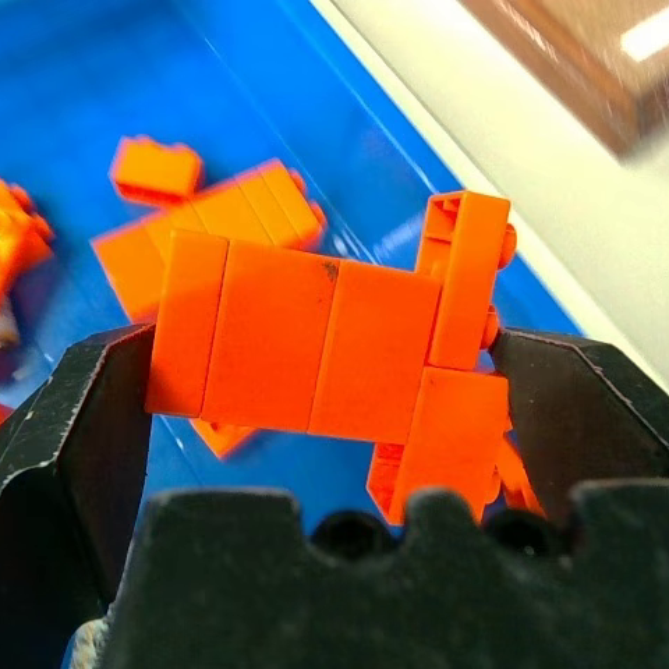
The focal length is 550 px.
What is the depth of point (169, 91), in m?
0.23
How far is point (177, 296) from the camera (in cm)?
9.3
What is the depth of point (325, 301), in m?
0.09
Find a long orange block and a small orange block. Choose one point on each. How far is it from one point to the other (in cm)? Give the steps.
Long orange block: at (382, 307), depth ≈ 9.5 cm
Small orange block: at (190, 298), depth ≈ 9.3 cm
Gap in the image plane ≈ 3.3 cm
Depth gap = 9.5 - 9.3 = 0.2 cm
Total distance = sqrt(gap in the image plane^2 + depth gap^2) = sqrt(3.3^2 + 0.2^2) = 3.3 cm
